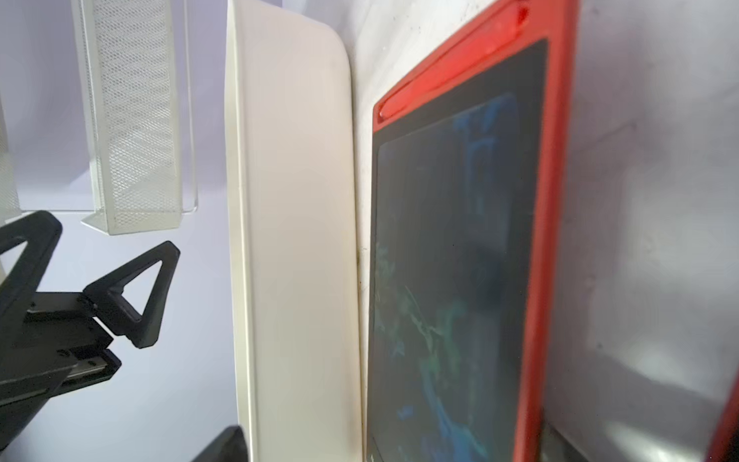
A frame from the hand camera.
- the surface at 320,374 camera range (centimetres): 22.3
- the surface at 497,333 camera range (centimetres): 9.4
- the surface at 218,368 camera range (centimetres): 56.3
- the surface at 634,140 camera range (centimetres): 8.1
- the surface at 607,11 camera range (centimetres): 8.7
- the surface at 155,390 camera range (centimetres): 52.8
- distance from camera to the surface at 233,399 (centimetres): 58.1
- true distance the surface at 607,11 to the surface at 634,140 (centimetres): 3.3
